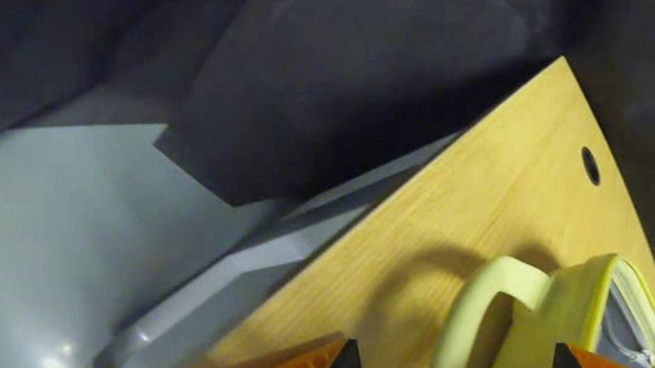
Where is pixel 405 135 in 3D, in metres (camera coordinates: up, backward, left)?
(0.104, -0.745, -0.145)

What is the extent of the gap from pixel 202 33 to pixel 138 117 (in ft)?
1.04

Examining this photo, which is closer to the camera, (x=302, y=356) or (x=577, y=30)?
(x=302, y=356)

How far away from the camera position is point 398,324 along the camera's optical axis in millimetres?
174

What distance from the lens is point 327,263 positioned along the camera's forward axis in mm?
167

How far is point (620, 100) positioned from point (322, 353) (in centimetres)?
60.7

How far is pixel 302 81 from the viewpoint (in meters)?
0.70

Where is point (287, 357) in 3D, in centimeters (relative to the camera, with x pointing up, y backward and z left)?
(-7.2, -13.8, 1.9)

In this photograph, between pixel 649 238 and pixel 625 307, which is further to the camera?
pixel 649 238

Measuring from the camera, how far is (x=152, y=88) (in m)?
0.78

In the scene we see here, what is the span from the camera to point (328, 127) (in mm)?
762

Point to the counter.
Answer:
[490,210]

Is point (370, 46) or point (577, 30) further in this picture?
point (370, 46)

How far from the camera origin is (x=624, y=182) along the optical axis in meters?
0.54

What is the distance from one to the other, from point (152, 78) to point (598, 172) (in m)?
0.83

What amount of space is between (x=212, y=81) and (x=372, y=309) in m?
0.68

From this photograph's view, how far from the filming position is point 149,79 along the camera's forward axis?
0.76 metres

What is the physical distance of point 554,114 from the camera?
0.41m
